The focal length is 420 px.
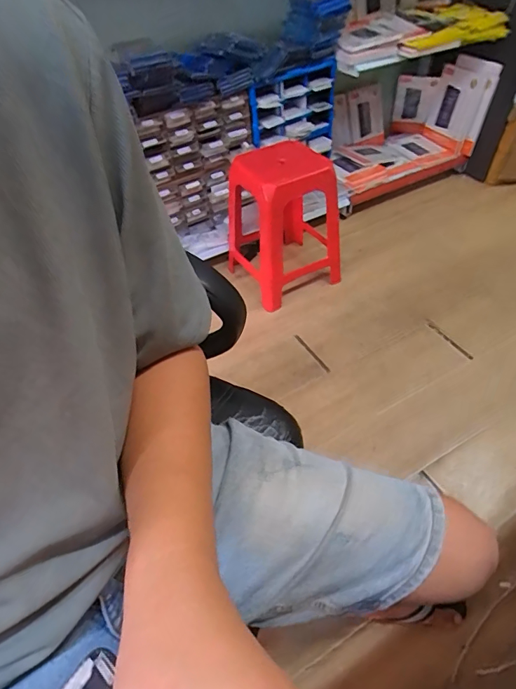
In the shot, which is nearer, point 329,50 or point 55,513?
point 55,513

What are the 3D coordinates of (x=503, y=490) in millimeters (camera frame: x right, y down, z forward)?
(608, 362, 1031)

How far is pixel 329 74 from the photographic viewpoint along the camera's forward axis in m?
1.549

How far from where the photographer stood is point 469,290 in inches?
59.74

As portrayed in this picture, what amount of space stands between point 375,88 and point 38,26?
1.870 m

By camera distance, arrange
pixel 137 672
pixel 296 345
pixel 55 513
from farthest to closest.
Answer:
pixel 296 345 > pixel 55 513 > pixel 137 672

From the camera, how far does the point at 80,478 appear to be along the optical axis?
0.268 m

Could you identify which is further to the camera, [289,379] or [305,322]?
[305,322]

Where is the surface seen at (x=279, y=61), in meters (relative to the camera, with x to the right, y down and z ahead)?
(0.075, -0.992, 1.461)

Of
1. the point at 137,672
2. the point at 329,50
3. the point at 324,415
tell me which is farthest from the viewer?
the point at 329,50

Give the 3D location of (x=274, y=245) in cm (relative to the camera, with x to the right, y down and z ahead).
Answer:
(5.2, -31.2, 131.1)

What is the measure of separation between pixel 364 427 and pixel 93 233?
1.040 metres

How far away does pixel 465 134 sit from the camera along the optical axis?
81.61 inches

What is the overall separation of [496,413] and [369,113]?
143.7 centimetres

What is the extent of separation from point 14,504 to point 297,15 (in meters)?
1.794

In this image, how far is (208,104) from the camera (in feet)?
4.579

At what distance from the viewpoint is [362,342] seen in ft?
4.423

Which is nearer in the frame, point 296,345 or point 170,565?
point 170,565

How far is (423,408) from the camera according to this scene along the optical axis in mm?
1207

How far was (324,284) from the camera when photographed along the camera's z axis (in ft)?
5.104

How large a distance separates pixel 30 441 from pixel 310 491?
0.289m

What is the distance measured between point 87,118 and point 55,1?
0.050 metres

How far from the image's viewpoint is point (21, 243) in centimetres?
20.3
